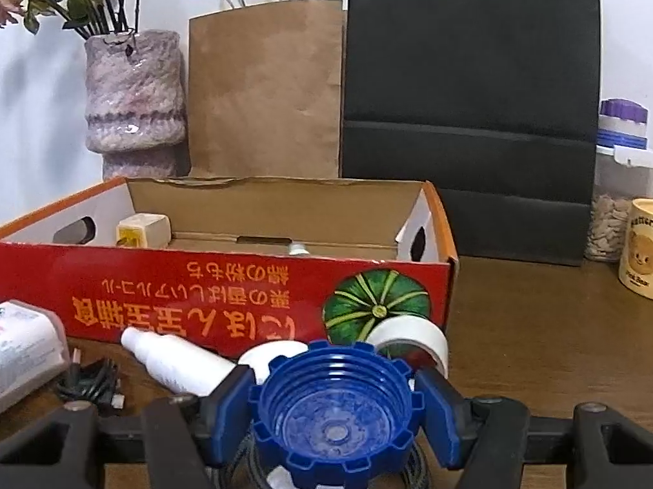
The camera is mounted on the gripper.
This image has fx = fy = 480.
So which is further, the black paper bag at pixel (472, 78) or the brown paper bag at pixel (264, 66)?
the brown paper bag
